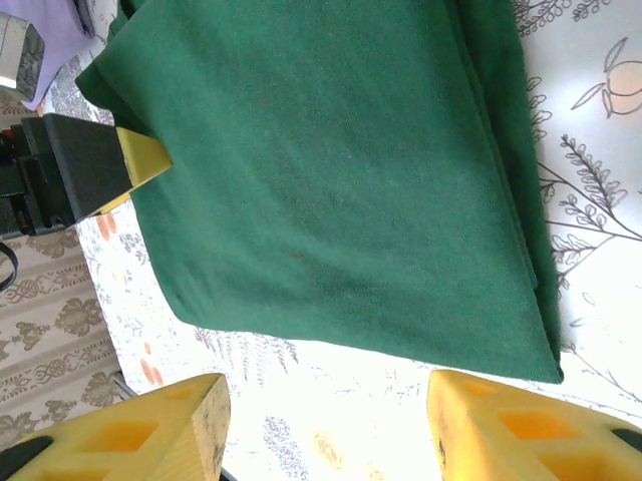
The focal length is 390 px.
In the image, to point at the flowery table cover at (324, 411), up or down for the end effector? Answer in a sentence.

To line up on the flowery table cover at (324, 411), the camera view shows the gripper should go down.

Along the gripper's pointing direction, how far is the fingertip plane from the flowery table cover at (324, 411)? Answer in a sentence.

The axial distance from the jaws to the flowery table cover at (324, 411) is 10.9 cm.

